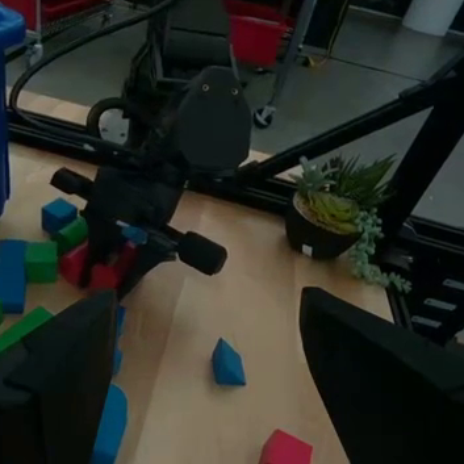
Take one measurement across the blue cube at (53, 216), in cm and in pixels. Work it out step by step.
Physical size ≈ 4.0 cm
Endpoints: (42, 225), (71, 204)
Size in the image = √((71 - 42)² + (225 - 204)²) = 36 px
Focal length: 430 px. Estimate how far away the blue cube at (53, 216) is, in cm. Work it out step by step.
Distance from the camera = focal length · physical size / size in the image = 430 · 4.0 / 36 = 47.8 cm
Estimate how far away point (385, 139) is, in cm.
267.9
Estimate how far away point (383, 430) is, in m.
0.07
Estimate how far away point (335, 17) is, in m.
3.64
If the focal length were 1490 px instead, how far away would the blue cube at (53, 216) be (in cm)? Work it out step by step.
Distance from the camera = focal length · physical size / size in the image = 1490 · 4.0 / 36 = 165.6 cm
